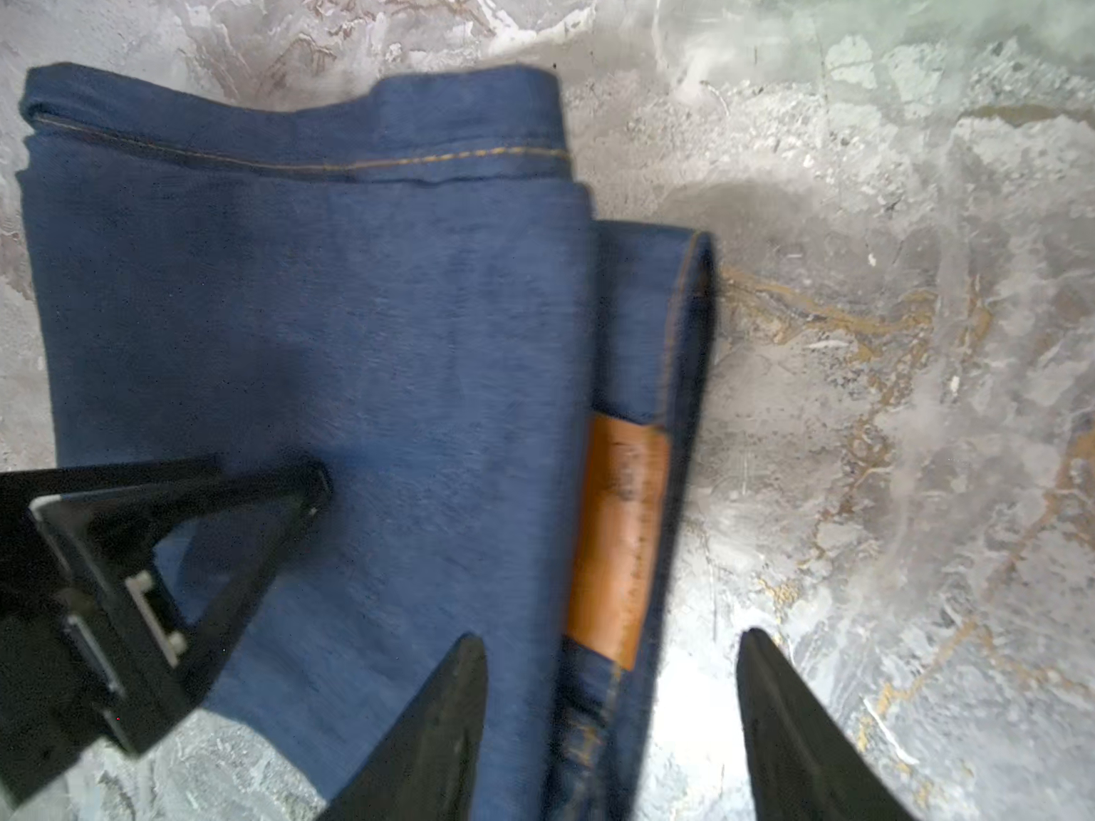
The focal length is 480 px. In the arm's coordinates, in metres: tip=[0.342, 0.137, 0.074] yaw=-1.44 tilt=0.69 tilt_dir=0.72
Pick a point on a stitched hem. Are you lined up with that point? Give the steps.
Stitched hem: pixel (289, 137)
Spot straight below the gripper: (685, 573)
Error right in the picture ≈ -0.133 m
Error up in the picture ≈ 0.142 m
Picture right, in the arm's axes = (cos(yaw), sin(yaw)) = (cos(-1.44), sin(-1.44)) = (0.130, -0.991)
Picture up, in the arm's axes = (-sin(yaw), cos(yaw)) = (0.991, 0.130)
Move = error right × picture right + error up × picture up = -0.133 × (0.130, -0.991) + 0.142 × (0.991, 0.130) = (0.123, 0.150) m
New position = tip + move = (0.342, 0.137) + (0.123, 0.150) = (0.465, 0.287) m
Distance to move = √(0.123² + 0.150²) = 0.194 m
Lined up (within 0.02 m)? 0.194 ≥ 0.02, so no
